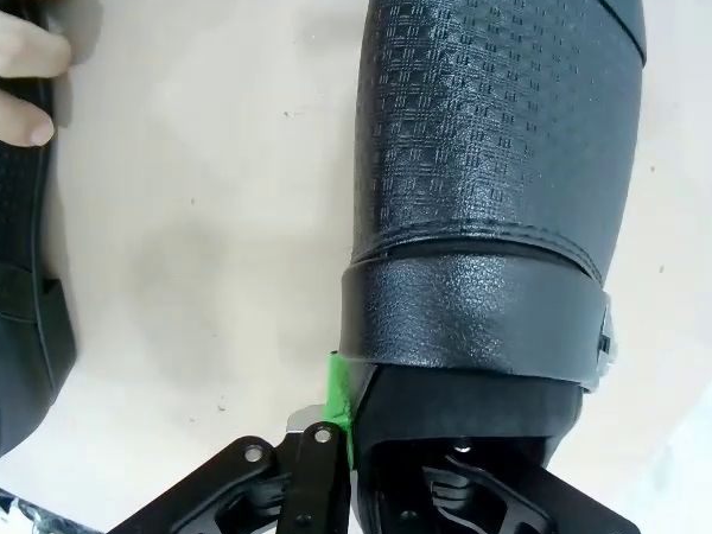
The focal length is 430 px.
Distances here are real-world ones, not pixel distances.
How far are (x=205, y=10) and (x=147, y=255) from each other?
0.11m

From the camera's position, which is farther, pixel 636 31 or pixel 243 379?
pixel 243 379

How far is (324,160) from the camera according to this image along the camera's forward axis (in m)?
0.15

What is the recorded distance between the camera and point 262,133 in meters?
0.15

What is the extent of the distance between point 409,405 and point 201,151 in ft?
0.40

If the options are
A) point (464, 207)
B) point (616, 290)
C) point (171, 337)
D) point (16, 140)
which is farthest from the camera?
point (171, 337)

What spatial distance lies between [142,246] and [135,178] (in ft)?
0.10

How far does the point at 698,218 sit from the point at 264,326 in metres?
0.21

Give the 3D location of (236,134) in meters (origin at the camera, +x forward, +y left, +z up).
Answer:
(0.149, 0.043, 0.049)

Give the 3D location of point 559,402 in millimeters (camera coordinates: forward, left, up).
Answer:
(80, -43, -28)

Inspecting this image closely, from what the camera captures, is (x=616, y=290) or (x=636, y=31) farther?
(x=616, y=290)

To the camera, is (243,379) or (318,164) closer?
(318,164)

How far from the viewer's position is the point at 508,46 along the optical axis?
81 millimetres

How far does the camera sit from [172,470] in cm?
26.5

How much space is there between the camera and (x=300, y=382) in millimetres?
209

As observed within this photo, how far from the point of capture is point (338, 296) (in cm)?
18.1

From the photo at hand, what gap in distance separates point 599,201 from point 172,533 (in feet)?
0.39

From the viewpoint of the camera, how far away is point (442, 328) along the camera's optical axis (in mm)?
80

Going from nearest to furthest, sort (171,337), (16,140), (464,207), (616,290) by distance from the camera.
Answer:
(464,207)
(16,140)
(616,290)
(171,337)

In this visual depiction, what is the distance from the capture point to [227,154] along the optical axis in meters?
0.15

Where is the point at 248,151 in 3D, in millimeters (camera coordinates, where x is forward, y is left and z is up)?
(152, 39, 43)

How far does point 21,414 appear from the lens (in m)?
0.15
